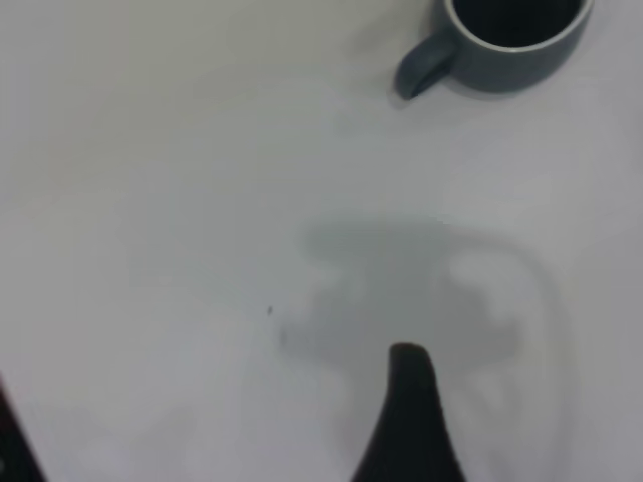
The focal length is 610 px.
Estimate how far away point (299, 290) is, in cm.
43.9
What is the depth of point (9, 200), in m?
0.477
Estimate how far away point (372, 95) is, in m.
0.430
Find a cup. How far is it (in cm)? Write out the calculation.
Pixel: (514, 54)
Endpoints: (411, 51), (578, 37)
Size in pixels = sqrt((578 - 411)^2 + (51 - 37)^2) = 168 px
Real size: about 9.5 cm
Distance from the camera = focal length * real size / size in pixels = 610 * 9.5 / 168 = 34.5 cm
